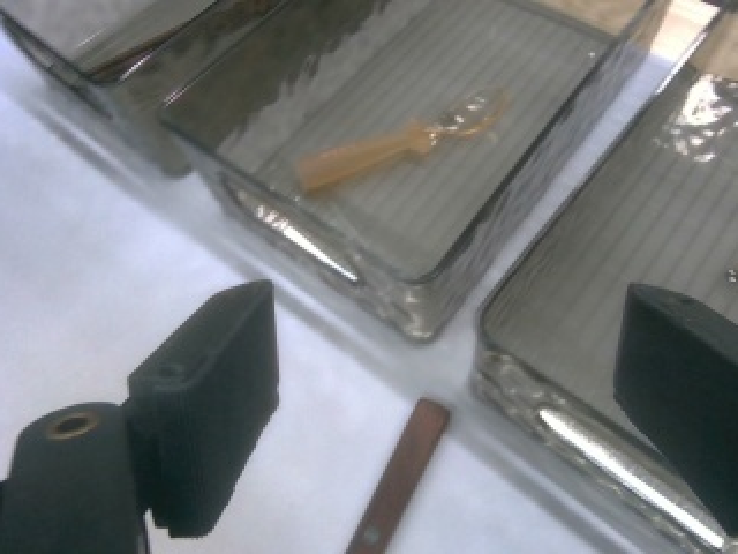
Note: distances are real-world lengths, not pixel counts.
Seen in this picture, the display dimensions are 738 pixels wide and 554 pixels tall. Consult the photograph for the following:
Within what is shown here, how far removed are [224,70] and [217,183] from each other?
0.055m

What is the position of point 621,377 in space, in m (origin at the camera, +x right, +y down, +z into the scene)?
(0.049, 0.020, 0.095)

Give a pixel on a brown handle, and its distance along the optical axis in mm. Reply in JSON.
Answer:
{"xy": [397, 478], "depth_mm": 213}

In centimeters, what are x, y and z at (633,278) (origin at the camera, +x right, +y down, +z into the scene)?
(13.6, 0.1, 25.0)

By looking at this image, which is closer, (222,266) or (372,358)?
(372,358)

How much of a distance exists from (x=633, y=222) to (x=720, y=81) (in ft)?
0.408

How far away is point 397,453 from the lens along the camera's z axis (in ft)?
0.716

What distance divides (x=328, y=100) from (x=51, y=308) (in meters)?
0.201

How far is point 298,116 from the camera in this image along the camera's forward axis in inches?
12.22

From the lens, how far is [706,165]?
0.909ft

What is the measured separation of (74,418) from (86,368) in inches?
8.85

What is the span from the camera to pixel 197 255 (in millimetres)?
288

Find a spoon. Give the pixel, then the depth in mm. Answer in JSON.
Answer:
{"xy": [397, 144], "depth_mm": 292}

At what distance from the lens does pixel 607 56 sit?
0.220 m

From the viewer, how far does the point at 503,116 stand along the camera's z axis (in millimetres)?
304

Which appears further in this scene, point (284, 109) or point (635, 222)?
point (284, 109)

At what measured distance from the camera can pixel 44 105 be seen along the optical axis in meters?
0.354

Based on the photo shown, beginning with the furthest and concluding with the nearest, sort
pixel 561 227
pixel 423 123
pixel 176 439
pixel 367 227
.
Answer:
pixel 423 123 → pixel 367 227 → pixel 561 227 → pixel 176 439

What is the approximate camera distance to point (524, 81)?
0.316 meters
